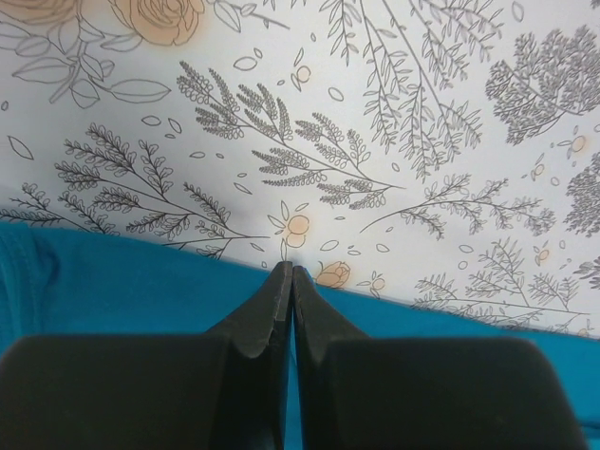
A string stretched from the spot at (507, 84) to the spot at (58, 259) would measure 21.4 cm.
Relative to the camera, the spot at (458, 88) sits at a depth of 17.1 cm.
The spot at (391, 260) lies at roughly 20.5 cm from the camera.
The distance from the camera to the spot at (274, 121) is 15.4 cm.
